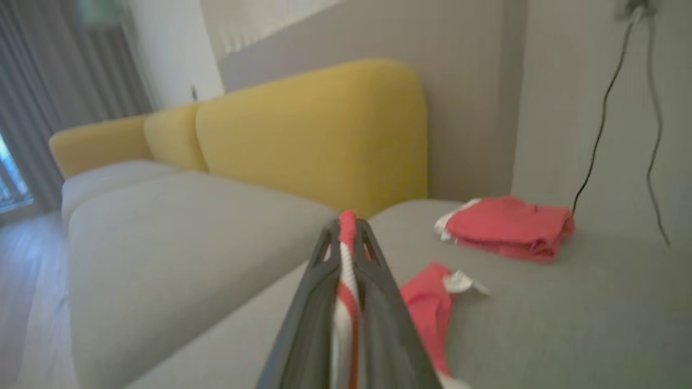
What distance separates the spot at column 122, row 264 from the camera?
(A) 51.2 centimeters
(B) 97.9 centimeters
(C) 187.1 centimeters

A

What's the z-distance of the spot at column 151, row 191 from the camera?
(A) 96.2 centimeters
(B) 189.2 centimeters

A

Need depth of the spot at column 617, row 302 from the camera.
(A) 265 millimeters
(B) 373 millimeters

A

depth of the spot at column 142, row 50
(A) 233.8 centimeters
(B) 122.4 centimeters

A

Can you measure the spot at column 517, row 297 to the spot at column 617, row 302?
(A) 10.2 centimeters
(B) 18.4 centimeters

A

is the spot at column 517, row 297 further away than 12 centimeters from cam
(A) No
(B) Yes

B

